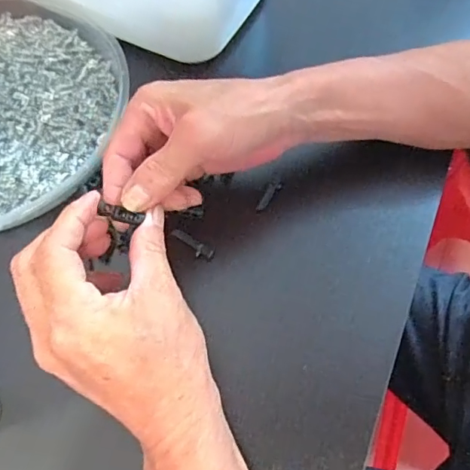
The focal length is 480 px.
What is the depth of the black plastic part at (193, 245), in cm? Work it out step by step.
Endpoints: (171, 230), (211, 259)
Physical size ≈ 3.6 cm
Apparent size = sqrt((211 - 171)^2 + (259 - 230)^2) = 49 px
Depth = focal length * physical size / apparent size = 480 * 3.6 / 49 = 35.3 cm
